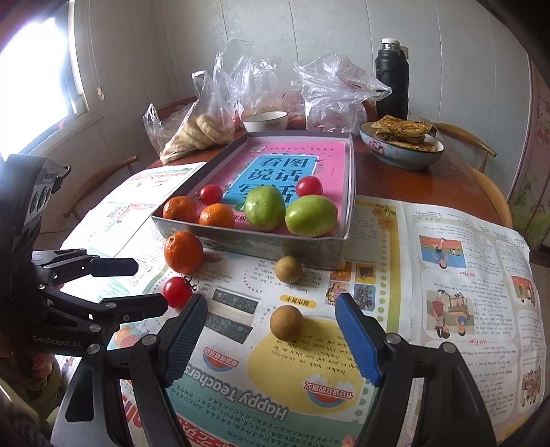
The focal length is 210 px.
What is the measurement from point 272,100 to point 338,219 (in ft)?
1.474

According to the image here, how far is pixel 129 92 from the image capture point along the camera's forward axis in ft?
2.576

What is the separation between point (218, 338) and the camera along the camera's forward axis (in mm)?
155

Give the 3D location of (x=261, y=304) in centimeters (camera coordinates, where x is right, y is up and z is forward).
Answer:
(-1.0, -5.4, 17.4)

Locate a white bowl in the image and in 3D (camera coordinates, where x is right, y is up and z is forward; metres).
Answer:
(265, 121), at (-0.016, 0.270, 0.427)

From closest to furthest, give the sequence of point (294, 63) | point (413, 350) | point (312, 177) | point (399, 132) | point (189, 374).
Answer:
point (413, 350) → point (189, 374) → point (312, 177) → point (399, 132) → point (294, 63)

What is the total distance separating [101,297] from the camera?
7.64 inches

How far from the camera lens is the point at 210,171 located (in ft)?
1.090

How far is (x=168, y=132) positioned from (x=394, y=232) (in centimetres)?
54.4

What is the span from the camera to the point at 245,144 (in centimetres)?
42.7

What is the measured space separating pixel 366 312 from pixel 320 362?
56mm

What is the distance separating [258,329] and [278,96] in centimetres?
55.5

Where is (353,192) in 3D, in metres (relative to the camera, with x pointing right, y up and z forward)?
(0.085, 0.050, 0.206)

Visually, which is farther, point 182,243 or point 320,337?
point 182,243

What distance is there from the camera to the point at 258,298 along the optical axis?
179 millimetres

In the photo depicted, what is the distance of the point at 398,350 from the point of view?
64mm

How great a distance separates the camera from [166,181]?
0.400 meters

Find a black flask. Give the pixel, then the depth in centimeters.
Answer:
[392, 79], 37.5 centimeters

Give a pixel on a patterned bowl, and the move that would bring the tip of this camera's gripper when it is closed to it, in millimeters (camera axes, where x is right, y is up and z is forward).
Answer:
(402,155), offset (218, 180, 158)

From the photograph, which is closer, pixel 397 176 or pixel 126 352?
pixel 126 352
